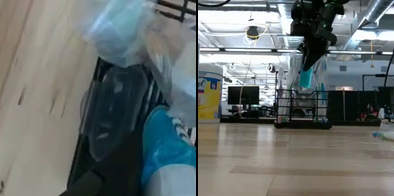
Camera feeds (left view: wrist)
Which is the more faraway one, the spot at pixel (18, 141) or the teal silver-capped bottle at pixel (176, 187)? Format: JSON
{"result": "spot at pixel (18, 141)"}

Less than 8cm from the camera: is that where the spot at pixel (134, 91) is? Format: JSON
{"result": false}

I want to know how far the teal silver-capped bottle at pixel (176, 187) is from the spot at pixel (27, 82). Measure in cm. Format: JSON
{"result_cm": 21.9}

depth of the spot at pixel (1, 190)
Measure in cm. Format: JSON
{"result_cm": 27.5}

